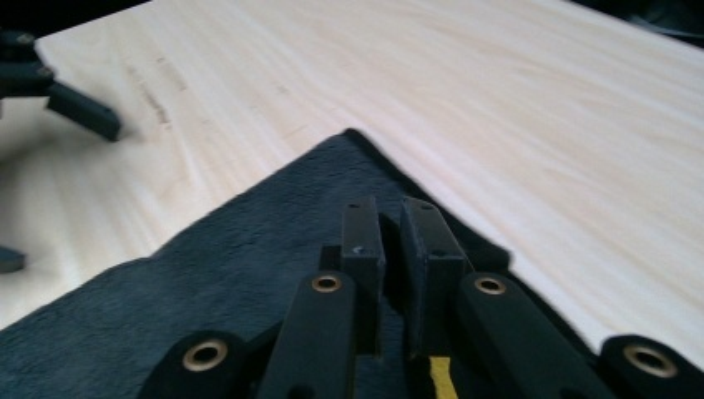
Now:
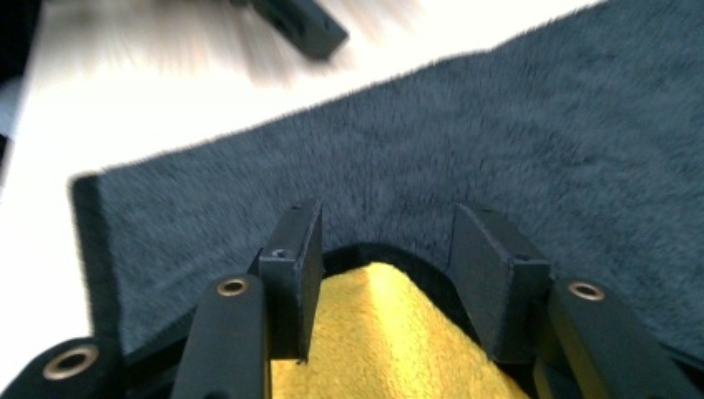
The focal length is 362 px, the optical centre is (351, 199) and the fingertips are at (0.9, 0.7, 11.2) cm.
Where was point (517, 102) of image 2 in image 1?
[171, 303]
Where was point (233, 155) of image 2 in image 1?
out of view
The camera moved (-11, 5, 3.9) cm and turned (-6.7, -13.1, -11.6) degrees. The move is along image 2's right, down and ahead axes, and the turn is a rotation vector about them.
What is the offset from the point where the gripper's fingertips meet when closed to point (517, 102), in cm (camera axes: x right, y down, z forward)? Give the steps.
Match in image 1: (171, 303)
Lens distortion: small
Corrected for the turn = (171, 303) rotated by (6.7, 13.1, 11.6) degrees = (256, 226)
Shift in x = 256 − 517 = -261 px
Pixels from centre = 256 − 351 = -95 px
Depth = (focal length × move right − pixels from centre × move ahead) / shift = (362 × (-11) − (-95) × 3.9) / (-261) = (-3982 − (-370.5)) / (-261) = -3611.5 / (-261) = 13.8 cm
Right of the camera = (x − centre x) × depth / focal length = (517 − 351) × 13.8 / 362 = 6.3 cm
Down from the camera = (y − centre y) × depth / focal length = (102 − 199) × 13.8 / 362 = -3.7 cm
Offset = (right, down, depth) − fingertips = (6.3, -3.7, 13.8) − (0.9, 0.7, 11.2) = (5.4, -4.4, 2.6) cm
Would closing now pinch that exact spot? no
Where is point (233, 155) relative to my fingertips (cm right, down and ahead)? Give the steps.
Match in image 1: out of view, so can't triangulate
Depth ≈ 14.2 cm
Right of the camera = (x − centre x) × depth / focal length = (233 − 351) × 14.2 / 362 = -4.6 cm
Down from the camera = (y − centre y) × depth / focal length = (155 − 199) × 14.2 / 362 = -1.7 cm
Offset = (right, down, depth) − fingertips = (-4.6, -1.7, 14.2) − (0.9, 0.7, 11.2) = (-5.5, -2.4, 3.0) cm
Would closing now pinch that exact spot? no
